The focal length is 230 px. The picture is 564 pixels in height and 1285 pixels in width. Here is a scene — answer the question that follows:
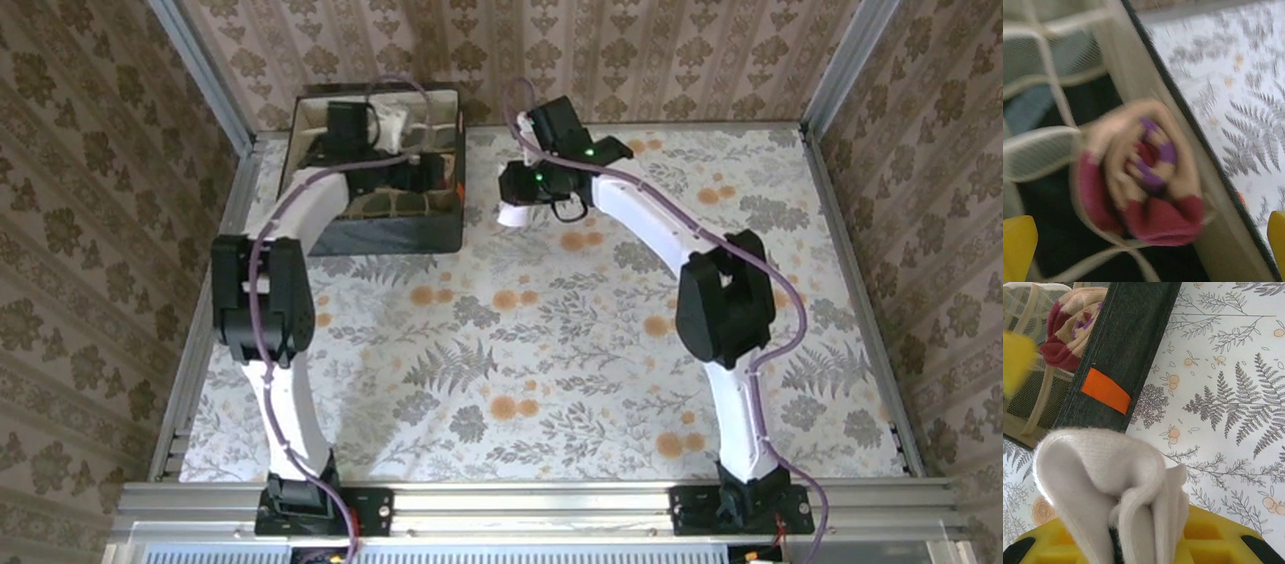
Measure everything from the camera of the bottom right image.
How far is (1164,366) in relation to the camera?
262 millimetres

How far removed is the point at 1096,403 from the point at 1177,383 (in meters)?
0.101

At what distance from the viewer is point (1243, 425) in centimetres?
22.2

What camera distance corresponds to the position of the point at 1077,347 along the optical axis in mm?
186

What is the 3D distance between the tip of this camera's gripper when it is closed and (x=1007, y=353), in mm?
111

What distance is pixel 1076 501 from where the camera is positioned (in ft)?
0.188

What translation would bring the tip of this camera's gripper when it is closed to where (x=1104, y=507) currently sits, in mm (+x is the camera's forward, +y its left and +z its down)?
(-31, 8, -12)

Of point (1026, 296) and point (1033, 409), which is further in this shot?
point (1033, 409)

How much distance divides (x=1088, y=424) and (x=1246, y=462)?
5.83 inches

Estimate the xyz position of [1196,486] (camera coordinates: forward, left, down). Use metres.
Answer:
(0.228, -0.052, 0.062)

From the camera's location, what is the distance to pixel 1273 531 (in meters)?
0.199

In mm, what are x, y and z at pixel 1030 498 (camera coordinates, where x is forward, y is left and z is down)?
(298, 152, 102)

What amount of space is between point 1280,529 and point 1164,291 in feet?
0.833

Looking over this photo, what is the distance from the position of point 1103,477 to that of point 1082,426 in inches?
5.31

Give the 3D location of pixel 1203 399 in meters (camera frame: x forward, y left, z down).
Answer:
(0.240, -0.062, -0.025)

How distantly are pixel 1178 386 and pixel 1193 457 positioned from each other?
0.079 metres

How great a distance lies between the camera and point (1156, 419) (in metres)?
0.255

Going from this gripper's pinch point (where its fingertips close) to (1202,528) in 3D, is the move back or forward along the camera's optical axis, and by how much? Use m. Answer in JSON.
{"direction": "back", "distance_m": 0.020}

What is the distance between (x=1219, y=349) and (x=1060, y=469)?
23.0cm

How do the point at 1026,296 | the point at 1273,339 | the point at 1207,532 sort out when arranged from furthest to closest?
the point at 1026,296 > the point at 1273,339 > the point at 1207,532

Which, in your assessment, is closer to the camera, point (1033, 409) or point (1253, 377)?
point (1253, 377)

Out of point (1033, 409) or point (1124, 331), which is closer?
point (1124, 331)

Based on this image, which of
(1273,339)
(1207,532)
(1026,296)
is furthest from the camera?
(1026,296)

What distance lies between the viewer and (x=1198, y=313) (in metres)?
0.259

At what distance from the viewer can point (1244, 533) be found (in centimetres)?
6.5

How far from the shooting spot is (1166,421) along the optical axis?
0.250 metres

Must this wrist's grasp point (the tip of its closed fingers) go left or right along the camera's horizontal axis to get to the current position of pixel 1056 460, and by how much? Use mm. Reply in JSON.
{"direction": "left", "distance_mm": 19}
